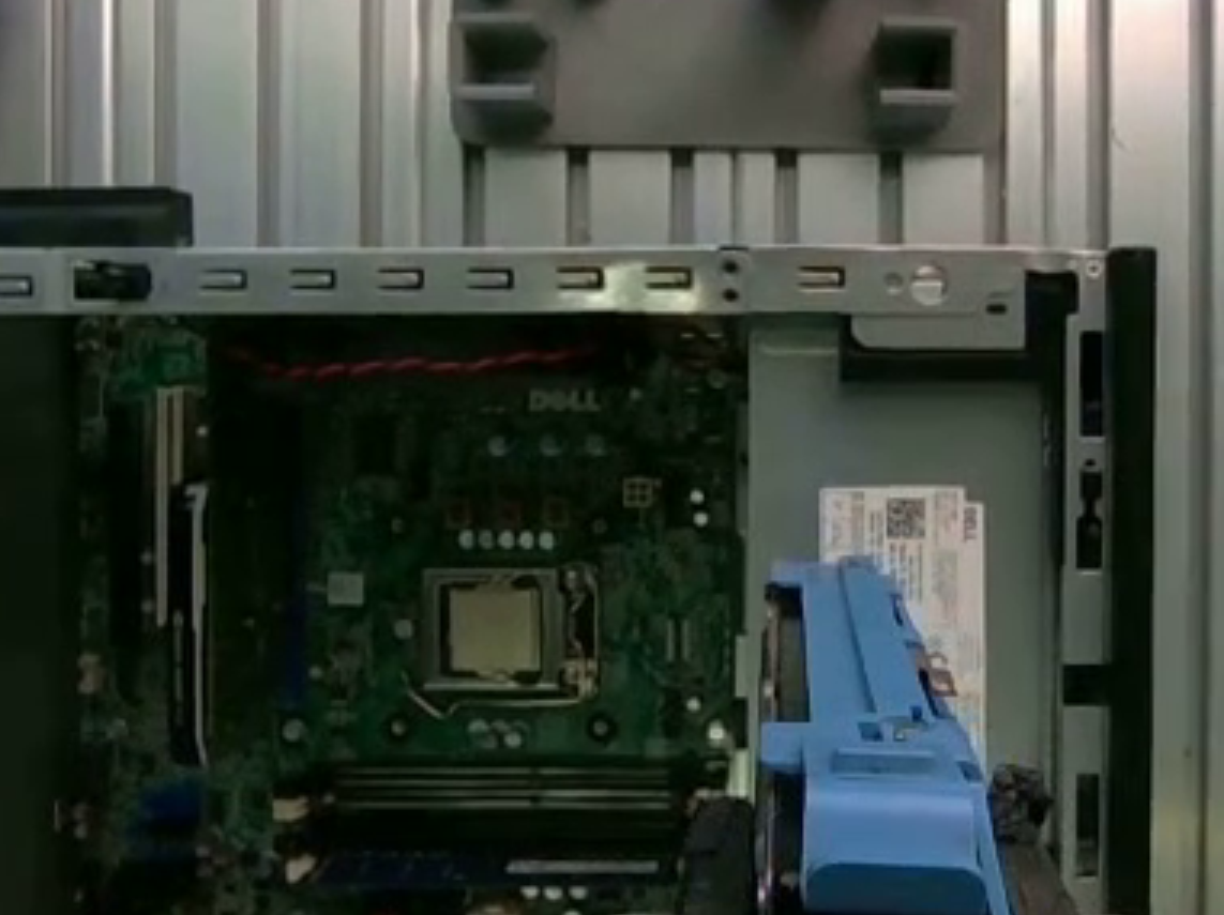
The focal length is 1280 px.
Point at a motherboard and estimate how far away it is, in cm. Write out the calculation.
Location: (412, 569)
Endpoints: (81, 645), (737, 645)
Apparent size = 737 - 81 = 656 px
Real size ~ 24.3 cm
Distance from the camera = focal length * real size / apparent size = 1280 * 24.3 / 656 = 47.4 cm
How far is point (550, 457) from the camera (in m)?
0.47
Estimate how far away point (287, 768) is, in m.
0.47
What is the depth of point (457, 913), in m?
0.46
